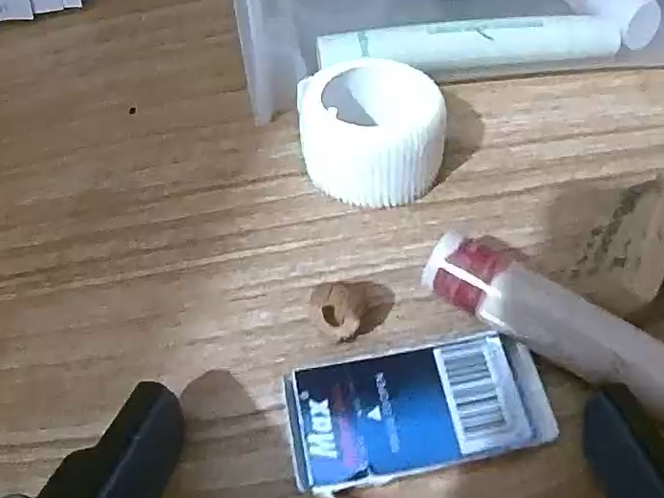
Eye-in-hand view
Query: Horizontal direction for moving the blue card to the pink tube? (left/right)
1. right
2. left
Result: 1
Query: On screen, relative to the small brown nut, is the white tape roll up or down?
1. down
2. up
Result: 2
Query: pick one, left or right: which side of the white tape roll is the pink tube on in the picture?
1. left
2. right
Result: 2
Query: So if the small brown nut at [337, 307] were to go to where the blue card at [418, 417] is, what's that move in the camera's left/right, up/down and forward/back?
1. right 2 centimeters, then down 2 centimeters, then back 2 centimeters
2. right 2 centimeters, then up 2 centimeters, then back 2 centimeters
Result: 1
